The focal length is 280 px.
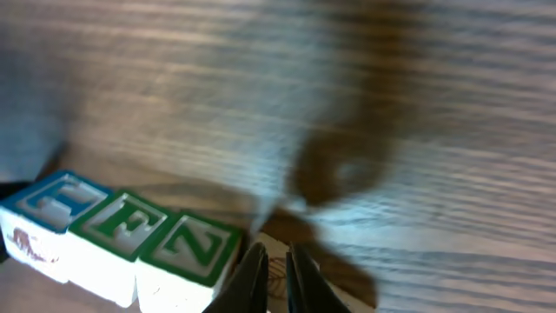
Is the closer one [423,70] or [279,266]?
[423,70]

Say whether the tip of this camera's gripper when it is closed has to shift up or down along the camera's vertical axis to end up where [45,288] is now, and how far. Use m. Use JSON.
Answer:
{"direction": "down", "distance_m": 0.057}

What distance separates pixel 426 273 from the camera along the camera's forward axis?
0.348 feet

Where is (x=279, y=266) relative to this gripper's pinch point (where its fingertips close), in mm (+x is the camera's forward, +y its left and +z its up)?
(23, -2, -11)

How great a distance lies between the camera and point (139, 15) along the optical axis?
0.09 m

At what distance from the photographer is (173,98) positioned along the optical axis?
0.10m

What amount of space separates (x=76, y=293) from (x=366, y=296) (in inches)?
7.28

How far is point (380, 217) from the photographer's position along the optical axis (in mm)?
101

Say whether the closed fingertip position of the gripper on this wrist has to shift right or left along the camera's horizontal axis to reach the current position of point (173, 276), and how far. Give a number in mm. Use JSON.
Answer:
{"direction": "left", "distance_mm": 36}

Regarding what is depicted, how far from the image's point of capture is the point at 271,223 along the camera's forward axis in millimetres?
115

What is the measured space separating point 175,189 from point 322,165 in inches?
2.51

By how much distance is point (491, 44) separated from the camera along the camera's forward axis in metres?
0.07

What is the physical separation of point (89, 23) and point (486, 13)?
11.9cm

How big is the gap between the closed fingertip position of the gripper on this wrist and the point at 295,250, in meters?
0.01

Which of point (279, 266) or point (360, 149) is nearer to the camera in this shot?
point (360, 149)

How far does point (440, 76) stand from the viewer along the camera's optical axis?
0.08 m

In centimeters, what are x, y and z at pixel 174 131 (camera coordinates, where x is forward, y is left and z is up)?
(10.7, 3.8, 0.9)

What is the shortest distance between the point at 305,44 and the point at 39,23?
0.317 feet

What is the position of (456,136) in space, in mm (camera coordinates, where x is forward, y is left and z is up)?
(82, -53, 6)

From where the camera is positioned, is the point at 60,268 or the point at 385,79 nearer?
the point at 385,79

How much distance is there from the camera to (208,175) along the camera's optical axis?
112 mm

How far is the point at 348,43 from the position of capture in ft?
0.26

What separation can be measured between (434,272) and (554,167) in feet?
0.17

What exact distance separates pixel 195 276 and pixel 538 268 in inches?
4.59

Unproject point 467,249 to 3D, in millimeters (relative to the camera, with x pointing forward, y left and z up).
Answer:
(97, -67, -33)

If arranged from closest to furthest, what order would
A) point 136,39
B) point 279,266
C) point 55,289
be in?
point 136,39, point 279,266, point 55,289

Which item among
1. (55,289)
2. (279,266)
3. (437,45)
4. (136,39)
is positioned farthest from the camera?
(55,289)
